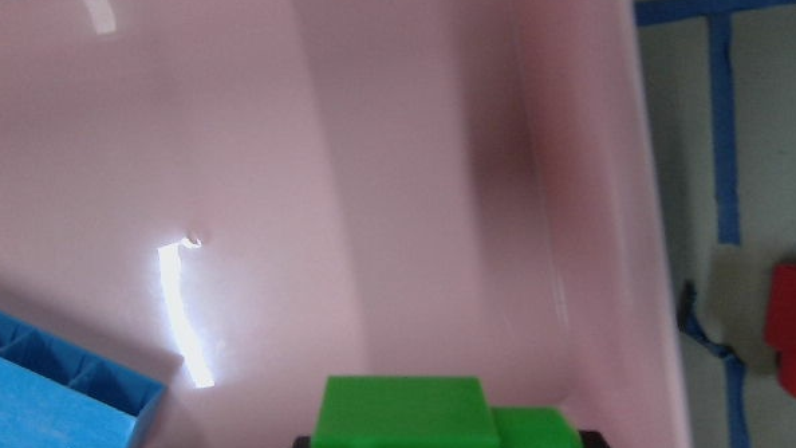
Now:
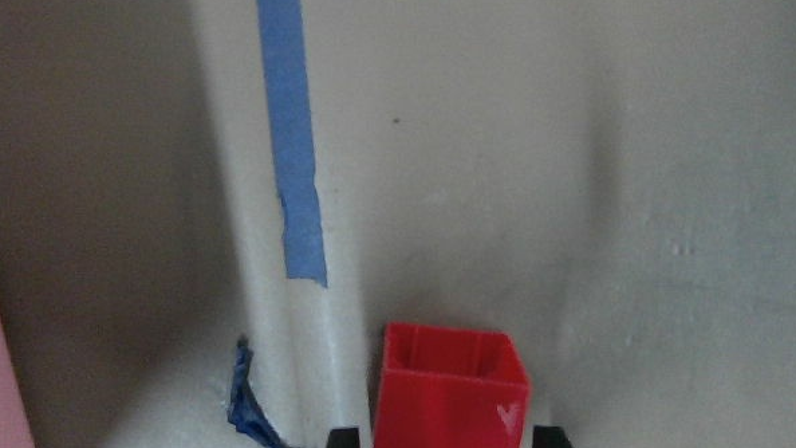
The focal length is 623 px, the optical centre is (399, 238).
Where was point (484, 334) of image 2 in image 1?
out of view
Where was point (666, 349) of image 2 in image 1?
out of view
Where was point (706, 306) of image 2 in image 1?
out of view
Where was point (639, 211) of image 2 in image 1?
out of view
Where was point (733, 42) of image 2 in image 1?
out of view
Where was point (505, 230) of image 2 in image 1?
out of view
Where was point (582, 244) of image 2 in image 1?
out of view
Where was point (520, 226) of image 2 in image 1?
out of view
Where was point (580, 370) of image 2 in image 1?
out of view
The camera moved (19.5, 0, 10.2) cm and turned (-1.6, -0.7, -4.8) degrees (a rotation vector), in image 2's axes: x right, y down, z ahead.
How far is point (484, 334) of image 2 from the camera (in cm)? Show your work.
Match in image 1: out of view, so can't triangulate
Depth by eye ~ 15.2 cm
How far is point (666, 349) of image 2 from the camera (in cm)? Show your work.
Match in image 1: out of view, so can't triangulate
Depth by eye ~ 15.9 cm
